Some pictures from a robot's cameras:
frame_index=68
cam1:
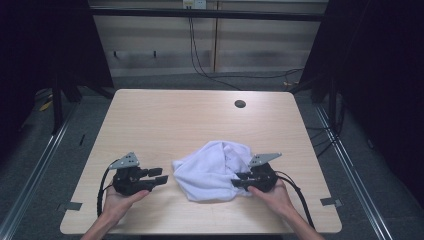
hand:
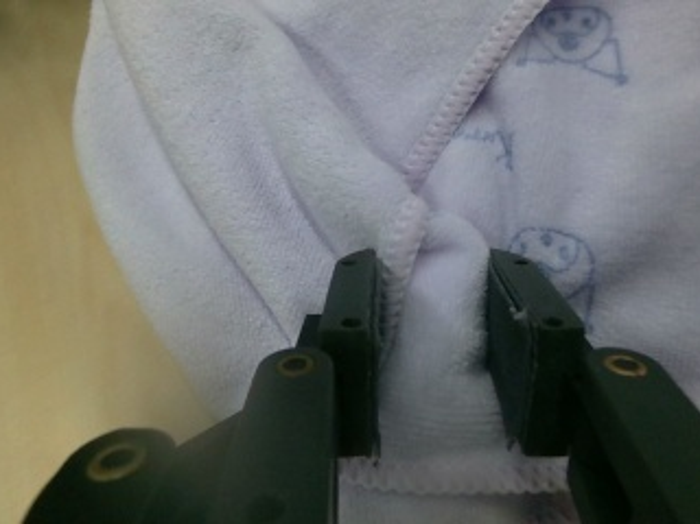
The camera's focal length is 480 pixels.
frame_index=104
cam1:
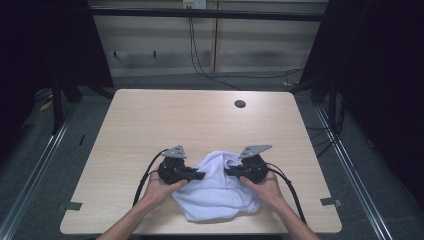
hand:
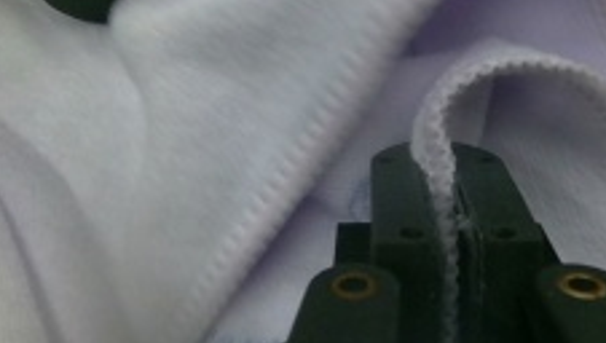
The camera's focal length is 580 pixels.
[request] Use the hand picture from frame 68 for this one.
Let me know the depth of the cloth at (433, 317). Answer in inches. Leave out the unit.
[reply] 3.7
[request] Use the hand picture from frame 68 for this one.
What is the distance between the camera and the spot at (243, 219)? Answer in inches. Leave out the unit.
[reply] 4.5
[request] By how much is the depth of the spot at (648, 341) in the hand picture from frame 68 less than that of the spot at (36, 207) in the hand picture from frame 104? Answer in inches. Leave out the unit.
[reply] 2.1
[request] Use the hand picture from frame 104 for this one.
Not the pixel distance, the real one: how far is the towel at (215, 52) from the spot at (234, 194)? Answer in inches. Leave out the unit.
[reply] 1.2
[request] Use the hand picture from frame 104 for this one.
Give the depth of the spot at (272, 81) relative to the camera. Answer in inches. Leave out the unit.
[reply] 4.5
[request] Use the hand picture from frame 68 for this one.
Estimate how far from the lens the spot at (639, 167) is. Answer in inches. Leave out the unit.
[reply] 3.8
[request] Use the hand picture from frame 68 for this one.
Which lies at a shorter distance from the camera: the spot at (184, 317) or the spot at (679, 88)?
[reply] spot at (679, 88)
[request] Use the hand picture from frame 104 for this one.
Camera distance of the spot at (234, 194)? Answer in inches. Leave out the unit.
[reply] 4.5
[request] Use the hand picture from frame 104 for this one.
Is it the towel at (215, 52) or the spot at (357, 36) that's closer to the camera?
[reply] spot at (357, 36)
